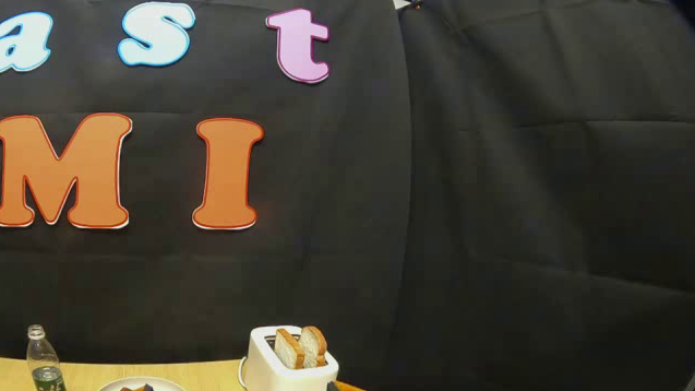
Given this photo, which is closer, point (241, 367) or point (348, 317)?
point (241, 367)

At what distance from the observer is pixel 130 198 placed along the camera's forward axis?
26.85 inches

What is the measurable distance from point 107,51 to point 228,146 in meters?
0.425

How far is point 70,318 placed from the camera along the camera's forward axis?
59.4 centimetres

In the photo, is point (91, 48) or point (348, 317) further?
point (348, 317)

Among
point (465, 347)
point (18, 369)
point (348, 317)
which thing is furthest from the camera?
point (348, 317)

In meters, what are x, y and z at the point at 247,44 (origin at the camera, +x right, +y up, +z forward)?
(-0.232, 0.464, 0.824)

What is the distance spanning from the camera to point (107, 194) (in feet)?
2.135

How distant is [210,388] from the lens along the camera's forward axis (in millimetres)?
586

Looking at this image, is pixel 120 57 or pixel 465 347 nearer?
pixel 120 57

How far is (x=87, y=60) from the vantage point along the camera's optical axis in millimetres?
616

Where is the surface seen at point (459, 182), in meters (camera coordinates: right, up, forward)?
(0.314, 0.045, 0.933)

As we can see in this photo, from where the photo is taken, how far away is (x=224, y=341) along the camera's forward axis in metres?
0.800

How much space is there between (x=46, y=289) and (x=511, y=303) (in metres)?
1.132

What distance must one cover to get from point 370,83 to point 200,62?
49.3cm

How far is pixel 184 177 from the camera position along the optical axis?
74.9cm

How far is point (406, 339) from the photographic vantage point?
0.949 metres

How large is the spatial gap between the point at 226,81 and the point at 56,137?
447mm

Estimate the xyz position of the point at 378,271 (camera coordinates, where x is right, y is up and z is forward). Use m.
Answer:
(0.098, -0.250, 1.019)

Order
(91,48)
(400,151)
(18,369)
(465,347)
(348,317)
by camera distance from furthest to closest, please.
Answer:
(400,151) → (348,317) → (465,347) → (91,48) → (18,369)

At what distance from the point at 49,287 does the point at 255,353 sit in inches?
21.36

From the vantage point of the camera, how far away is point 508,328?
730mm

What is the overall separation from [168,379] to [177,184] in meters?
0.519
